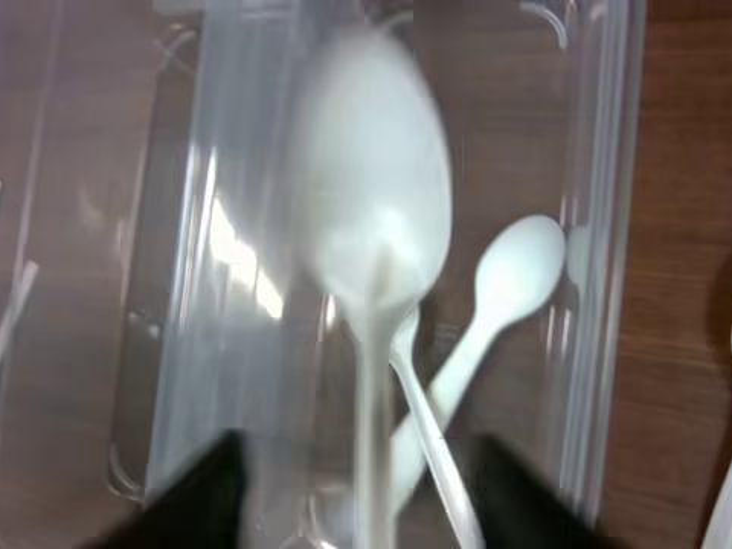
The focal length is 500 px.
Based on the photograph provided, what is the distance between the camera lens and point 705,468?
8.04 inches

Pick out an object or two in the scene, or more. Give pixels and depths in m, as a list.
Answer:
- blurred white spoon [368,182]: 0.258 m

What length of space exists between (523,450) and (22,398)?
0.31 m

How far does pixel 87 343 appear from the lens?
0.31 metres

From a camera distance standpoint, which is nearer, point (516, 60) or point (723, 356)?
point (723, 356)

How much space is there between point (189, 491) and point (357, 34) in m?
0.26

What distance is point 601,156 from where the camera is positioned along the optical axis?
228 mm

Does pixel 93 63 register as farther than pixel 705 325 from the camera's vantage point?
Yes

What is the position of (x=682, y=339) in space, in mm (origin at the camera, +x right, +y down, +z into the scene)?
(135, 28, 211)

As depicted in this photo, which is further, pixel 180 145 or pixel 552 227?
pixel 180 145

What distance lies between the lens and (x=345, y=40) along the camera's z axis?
27.0 cm

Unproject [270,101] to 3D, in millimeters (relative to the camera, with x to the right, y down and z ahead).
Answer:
(-55, -100, 284)

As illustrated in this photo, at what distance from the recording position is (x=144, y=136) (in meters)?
0.31

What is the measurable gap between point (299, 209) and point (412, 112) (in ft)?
0.26

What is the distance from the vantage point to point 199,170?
0.30 metres

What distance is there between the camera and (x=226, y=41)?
0.30m

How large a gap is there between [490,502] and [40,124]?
1.278ft

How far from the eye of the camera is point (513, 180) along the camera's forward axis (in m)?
0.24
